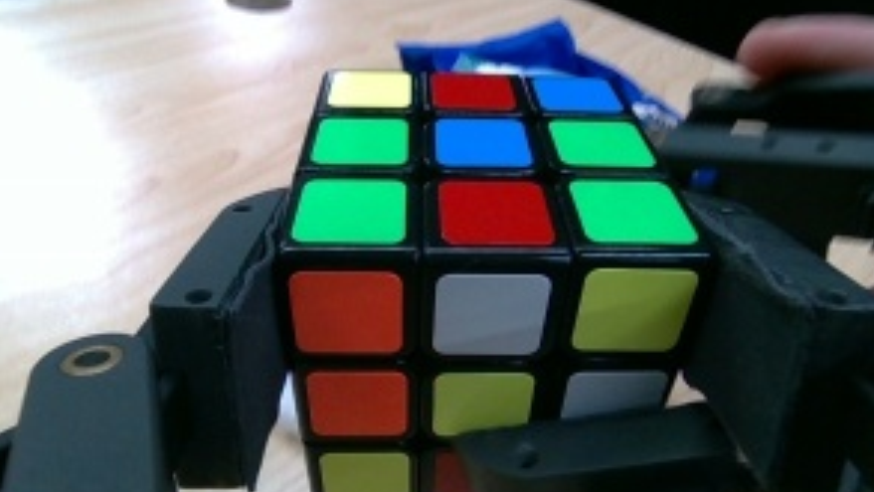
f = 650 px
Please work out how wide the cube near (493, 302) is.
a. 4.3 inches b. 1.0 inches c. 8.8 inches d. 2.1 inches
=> d
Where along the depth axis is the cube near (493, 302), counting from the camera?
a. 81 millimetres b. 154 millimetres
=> a
